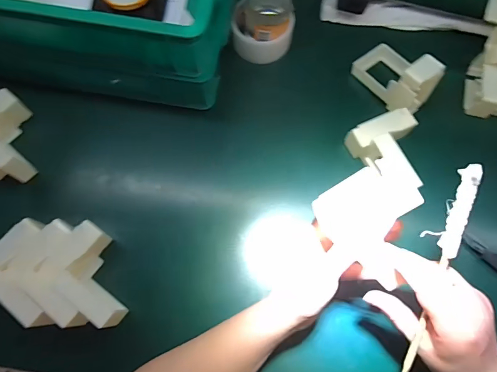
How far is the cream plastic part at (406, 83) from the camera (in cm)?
46.6
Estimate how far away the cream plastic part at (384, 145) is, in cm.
43.7
